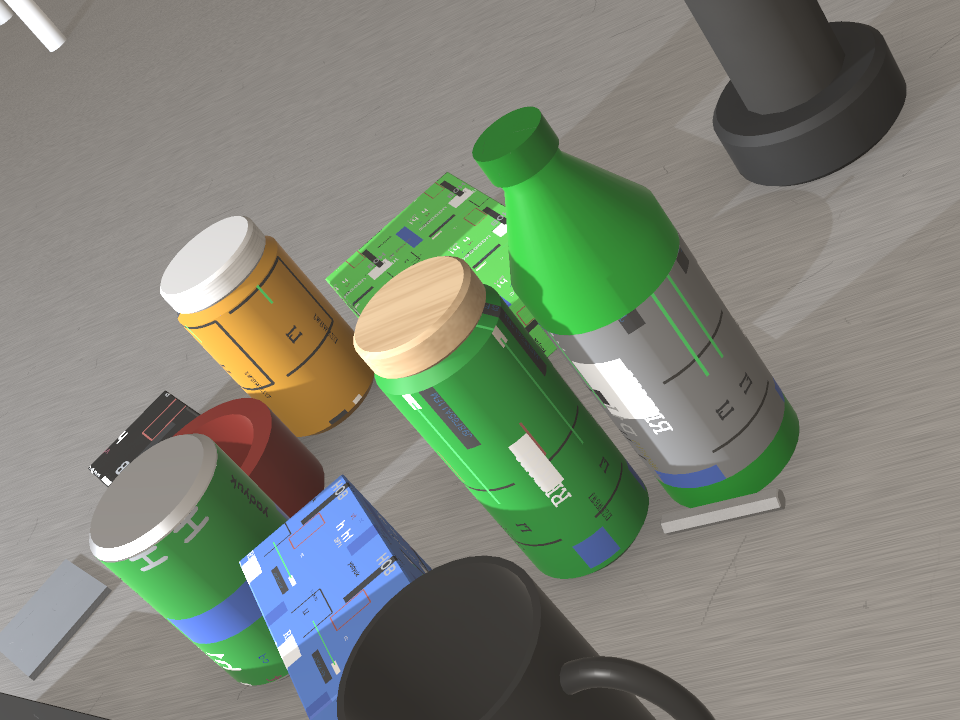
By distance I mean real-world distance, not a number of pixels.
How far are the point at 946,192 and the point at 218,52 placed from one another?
0.965 m

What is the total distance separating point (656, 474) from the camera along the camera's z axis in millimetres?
611

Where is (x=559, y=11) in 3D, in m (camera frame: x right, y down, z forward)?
(0.058, -0.256, 1.057)

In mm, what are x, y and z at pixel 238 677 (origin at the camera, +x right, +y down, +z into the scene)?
(-116, 153, 692)

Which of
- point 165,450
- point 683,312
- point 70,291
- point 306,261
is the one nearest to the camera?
point 683,312

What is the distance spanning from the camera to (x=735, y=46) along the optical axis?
70.6 centimetres

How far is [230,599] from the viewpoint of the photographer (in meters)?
0.654

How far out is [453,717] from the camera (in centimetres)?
53.4

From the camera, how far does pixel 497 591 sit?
50.9cm

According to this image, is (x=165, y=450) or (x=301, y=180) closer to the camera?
(x=165, y=450)

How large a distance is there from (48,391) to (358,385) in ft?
1.259

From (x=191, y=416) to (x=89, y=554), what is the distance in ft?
0.354

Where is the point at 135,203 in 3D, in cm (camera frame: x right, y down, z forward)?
(-30.8, -14.0, 128.8)

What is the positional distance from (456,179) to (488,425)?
1.092 ft

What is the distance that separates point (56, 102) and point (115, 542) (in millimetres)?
1169

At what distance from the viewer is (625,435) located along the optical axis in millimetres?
600

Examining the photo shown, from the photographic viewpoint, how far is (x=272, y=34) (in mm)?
1407

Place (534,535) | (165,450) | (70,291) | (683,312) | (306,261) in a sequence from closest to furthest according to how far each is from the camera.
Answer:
(683,312) → (534,535) → (165,450) → (306,261) → (70,291)

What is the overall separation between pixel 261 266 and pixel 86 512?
250 mm

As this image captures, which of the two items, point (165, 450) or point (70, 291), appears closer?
point (165, 450)

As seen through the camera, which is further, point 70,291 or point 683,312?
point 70,291

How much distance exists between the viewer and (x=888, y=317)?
2.063ft

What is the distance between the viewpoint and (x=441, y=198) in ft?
2.821
